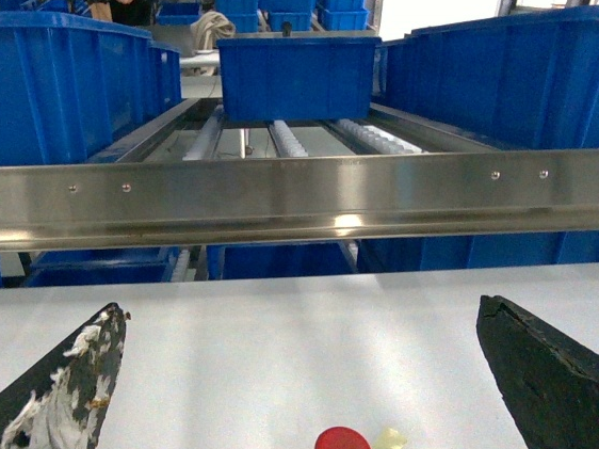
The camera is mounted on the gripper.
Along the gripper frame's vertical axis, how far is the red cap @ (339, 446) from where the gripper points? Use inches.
down 8.1 in
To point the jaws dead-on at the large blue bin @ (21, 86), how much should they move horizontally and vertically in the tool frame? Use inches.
left 10.0 in, down 1.4 in
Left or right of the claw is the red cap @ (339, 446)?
right
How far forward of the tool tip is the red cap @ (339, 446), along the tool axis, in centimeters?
9.3 cm
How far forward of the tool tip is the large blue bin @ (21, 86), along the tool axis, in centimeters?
36.6 cm
